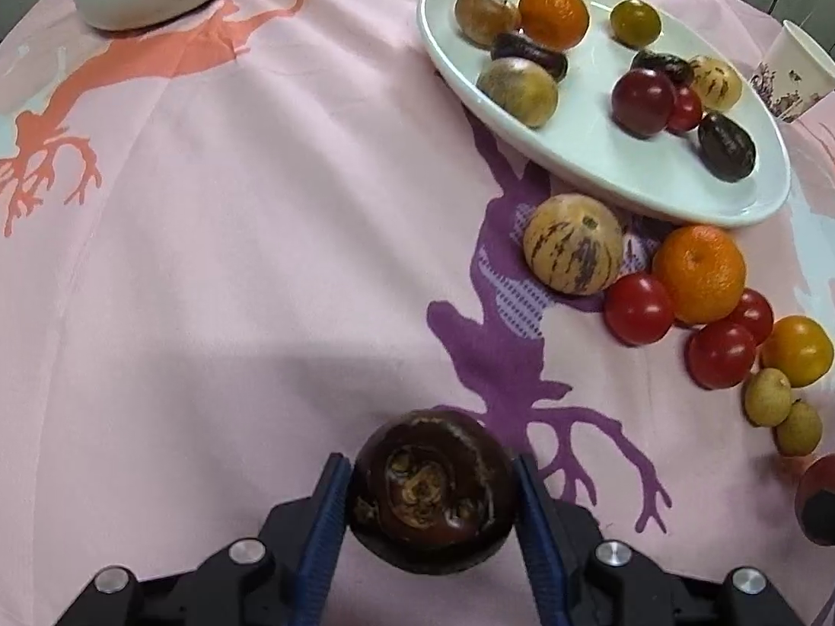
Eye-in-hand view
<question>Which horizontal direction in the image must a gripper holding the dark brown round fruit seen at (430, 492) go to deliver it to the striped melon-like fruit seen at (574, 237), right or left?</question>
<answer>right</answer>
<question>Using column numbers that increase to the right, is the column of the dark brown round fruit seen at (430, 492) the bigger number compared with the striped melon-like fruit seen at (574, 237)?</question>
<answer>no</answer>
<question>If they were exactly equal in size, which would fill less of the frame: the striped melon-like fruit seen at (574, 237) or the dark brown round fruit seen at (430, 492)?</question>
<answer>the striped melon-like fruit</answer>
